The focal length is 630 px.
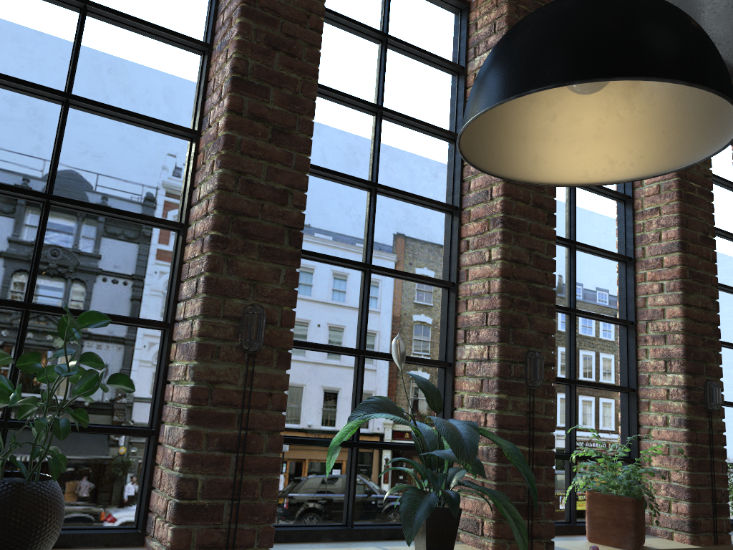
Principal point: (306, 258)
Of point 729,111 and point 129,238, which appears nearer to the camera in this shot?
point 729,111

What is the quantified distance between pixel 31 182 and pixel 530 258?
1903 millimetres

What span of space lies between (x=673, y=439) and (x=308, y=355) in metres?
1.92

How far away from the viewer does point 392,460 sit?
2163 millimetres

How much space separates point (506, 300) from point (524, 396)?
378mm

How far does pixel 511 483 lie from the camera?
237 centimetres

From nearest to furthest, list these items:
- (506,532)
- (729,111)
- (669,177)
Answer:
(729,111)
(506,532)
(669,177)

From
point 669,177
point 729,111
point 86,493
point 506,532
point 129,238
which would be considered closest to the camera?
point 729,111

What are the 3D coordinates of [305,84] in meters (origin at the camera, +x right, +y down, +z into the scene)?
(-0.01, -0.60, 2.17)

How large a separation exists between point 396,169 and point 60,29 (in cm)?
139

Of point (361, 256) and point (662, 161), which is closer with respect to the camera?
point (662, 161)

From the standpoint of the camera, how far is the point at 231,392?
1.88 metres

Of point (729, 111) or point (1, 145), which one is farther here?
point (1, 145)

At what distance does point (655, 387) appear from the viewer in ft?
10.2

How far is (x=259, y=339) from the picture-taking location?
1.88m

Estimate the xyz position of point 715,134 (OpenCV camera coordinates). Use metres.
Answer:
(0.83, -0.25, 1.29)

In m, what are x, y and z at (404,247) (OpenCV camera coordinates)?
(0.41, -0.05, 2.65)

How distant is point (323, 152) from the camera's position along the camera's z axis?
2.52 meters

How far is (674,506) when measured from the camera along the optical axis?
9.62 ft

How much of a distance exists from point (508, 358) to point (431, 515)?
69 cm

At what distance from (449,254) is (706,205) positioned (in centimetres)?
158

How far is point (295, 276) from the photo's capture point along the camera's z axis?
6.70 feet

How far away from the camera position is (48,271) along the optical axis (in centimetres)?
195
